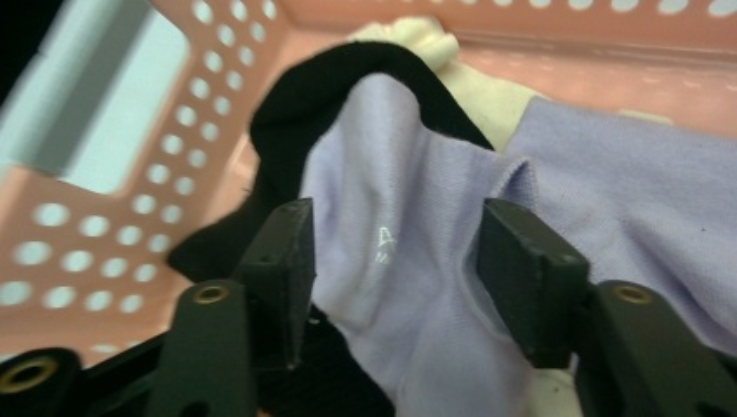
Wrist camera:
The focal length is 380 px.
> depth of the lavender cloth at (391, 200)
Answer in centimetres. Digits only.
10.6
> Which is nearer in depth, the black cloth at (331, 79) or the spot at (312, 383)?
spot at (312, 383)
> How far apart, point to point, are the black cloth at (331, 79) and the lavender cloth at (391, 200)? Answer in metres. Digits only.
0.075
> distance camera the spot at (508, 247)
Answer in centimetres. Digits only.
8.3
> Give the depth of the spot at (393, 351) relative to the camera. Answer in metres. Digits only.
0.122
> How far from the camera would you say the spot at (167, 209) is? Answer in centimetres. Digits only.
17.9
